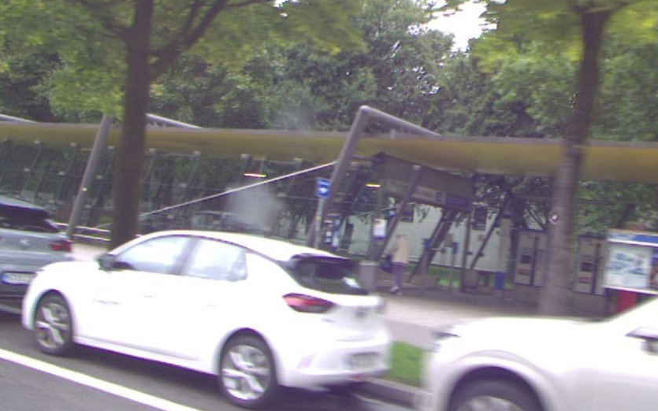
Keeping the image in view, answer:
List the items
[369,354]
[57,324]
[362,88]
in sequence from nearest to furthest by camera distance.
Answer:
1. [369,354]
2. [57,324]
3. [362,88]

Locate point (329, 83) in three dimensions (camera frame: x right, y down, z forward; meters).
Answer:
(0.11, -5.94, 40.09)

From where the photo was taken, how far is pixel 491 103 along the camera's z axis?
34978mm

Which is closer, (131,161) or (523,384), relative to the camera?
(523,384)

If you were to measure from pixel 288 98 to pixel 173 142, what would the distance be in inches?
426

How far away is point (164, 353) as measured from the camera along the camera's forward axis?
289 inches

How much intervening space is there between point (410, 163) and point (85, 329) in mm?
13310

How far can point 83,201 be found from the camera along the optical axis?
2473 cm

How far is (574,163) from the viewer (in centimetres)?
793

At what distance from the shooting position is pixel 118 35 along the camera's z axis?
482 inches

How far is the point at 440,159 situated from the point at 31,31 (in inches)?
394

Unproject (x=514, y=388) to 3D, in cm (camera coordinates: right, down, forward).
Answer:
(125, 118, 506)

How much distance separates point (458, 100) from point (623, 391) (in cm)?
3740

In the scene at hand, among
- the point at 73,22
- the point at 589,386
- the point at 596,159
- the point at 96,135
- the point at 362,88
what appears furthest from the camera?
the point at 362,88

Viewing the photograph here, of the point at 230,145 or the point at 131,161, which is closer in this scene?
the point at 131,161

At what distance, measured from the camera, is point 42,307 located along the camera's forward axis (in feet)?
27.4

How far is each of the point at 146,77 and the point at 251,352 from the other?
21.7 ft

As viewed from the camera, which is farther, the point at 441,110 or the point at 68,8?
the point at 441,110

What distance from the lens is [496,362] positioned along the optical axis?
5.06 meters

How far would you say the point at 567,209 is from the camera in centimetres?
796

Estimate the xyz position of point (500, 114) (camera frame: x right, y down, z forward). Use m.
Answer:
(7.70, -3.92, 34.47)

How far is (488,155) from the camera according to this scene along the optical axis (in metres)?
18.2

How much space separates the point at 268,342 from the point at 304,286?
57 centimetres
